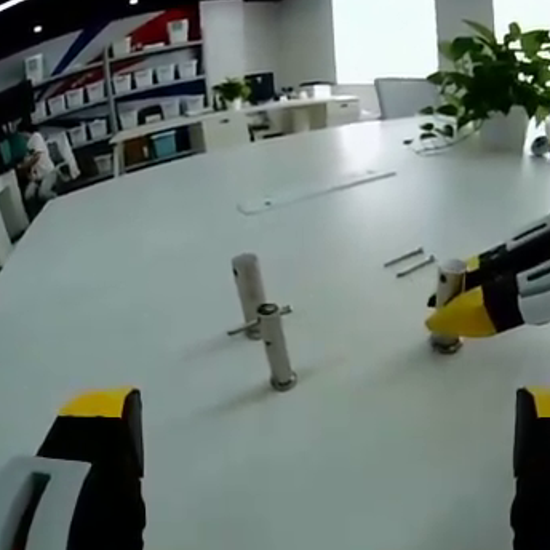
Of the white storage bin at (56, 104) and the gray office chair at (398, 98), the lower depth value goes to the gray office chair.
